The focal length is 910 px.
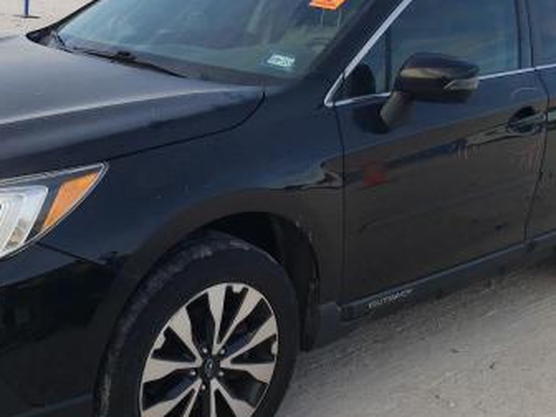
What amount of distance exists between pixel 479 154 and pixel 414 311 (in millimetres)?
1127

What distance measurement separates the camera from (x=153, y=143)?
266cm

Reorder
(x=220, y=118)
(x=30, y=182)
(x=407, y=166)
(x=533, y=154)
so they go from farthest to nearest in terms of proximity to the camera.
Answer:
(x=533, y=154)
(x=407, y=166)
(x=220, y=118)
(x=30, y=182)

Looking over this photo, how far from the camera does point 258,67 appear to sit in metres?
3.27

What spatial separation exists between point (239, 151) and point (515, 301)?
2.50 metres

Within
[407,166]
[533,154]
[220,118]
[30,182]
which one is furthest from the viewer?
[533,154]

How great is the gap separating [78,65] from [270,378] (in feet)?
4.49

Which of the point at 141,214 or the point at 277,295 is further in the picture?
the point at 277,295

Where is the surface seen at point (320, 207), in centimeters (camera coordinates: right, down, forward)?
(14, 0, 308)

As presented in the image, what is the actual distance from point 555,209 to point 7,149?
2.74 metres

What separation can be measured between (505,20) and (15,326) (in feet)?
8.44

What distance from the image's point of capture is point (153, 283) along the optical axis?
8.67ft

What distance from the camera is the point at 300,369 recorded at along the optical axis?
3.84 metres

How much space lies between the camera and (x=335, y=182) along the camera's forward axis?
3.11 metres

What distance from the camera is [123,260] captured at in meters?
2.51

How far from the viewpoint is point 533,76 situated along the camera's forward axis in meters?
4.04

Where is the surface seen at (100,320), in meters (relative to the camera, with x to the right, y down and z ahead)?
(-0.49, 0.31, 2.51)

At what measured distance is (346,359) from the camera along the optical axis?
3978 mm

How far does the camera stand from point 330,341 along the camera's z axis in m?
3.39

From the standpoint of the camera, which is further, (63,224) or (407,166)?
(407,166)

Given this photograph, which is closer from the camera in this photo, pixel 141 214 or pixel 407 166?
pixel 141 214

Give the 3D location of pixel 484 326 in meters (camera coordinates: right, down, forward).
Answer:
(0.98, 0.57, 4.48)

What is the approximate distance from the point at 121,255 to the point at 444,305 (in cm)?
254
